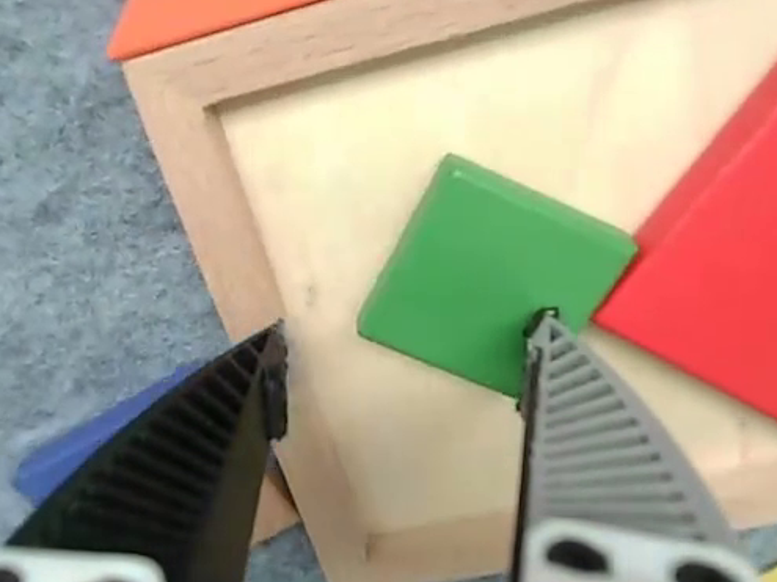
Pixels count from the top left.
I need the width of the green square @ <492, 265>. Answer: Approximately 3.5 centimeters.
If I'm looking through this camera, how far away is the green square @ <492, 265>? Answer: Approximately 11.6 centimeters.
